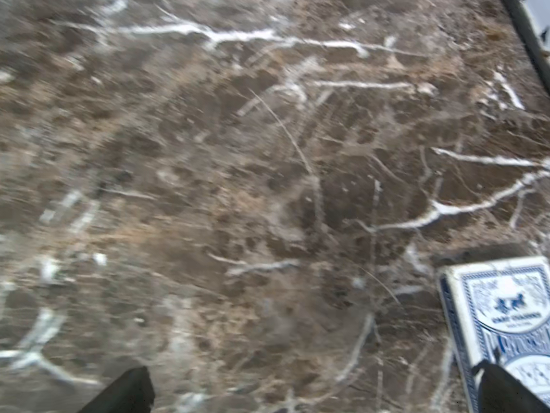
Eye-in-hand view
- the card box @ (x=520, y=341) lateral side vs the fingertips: right
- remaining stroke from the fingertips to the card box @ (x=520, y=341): 2.8 in
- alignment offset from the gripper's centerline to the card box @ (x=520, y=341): right 4.8 in / down 2.6 in
